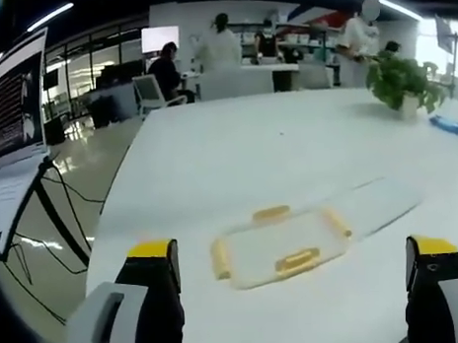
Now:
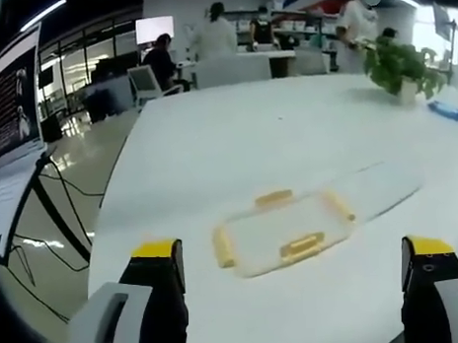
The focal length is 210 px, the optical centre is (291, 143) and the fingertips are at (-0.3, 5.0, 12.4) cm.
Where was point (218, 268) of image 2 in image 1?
[214, 280]
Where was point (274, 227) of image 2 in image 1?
[271, 241]
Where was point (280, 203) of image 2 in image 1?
[278, 218]
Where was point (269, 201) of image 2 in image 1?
[267, 216]
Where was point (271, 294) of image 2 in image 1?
[266, 306]
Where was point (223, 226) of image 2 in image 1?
[221, 238]
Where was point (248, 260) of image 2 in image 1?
[243, 273]
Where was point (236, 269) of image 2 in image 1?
[232, 281]
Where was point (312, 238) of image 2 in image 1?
[307, 253]
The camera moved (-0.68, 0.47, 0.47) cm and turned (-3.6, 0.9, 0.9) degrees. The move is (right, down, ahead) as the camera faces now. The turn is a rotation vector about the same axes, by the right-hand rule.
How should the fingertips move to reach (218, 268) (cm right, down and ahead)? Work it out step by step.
Same point in image 1: (214, 280)
Lens distortion: too large to triangulate
Depth by eye ≈ 22.1 cm
Right of the camera ≈ -9.4 cm
Down from the camera ≈ 16.1 cm
Offset = (right, down, depth) - fingertips = (-9.4, 16.1, 22.1) - (-0.3, 5.0, 12.4) = (-9.1, 11.1, 9.7) cm
Between the fingers? no
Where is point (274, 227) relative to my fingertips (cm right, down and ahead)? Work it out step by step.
Same point in image 1: (271, 241)
Lens distortion: small
Without the rotation = (271, 241) rotated by (3.6, -0.9, -0.9) degrees = (270, 226)
Shift in x = 270 - 274 = -4 px, too small to triangulate
Depth by eye ≈ 28.9 cm
Right of the camera ≈ -2.4 cm
Down from the camera ≈ 12.3 cm
Offset = (right, down, depth) - fingertips = (-2.4, 12.3, 28.9) - (-0.3, 5.0, 12.4) = (-2.1, 7.3, 16.5) cm
Between the fingers? no
